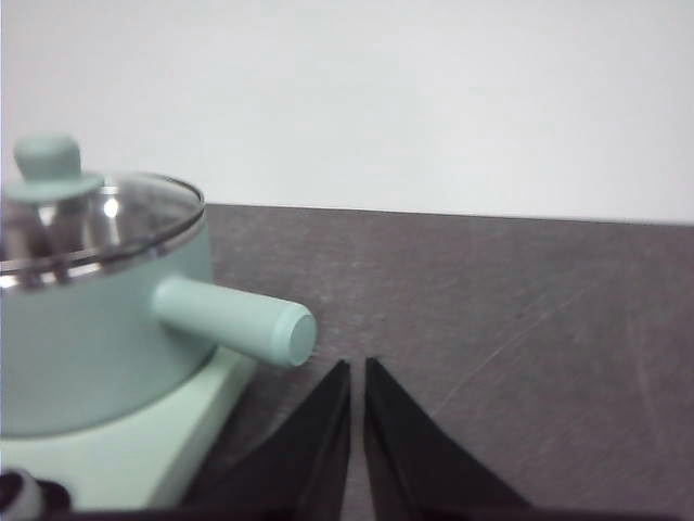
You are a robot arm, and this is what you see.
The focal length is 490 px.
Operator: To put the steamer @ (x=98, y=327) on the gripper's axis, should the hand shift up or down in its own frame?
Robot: Down
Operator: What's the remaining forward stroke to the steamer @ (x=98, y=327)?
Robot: 10.5 cm
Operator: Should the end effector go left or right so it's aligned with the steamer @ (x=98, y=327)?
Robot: Left
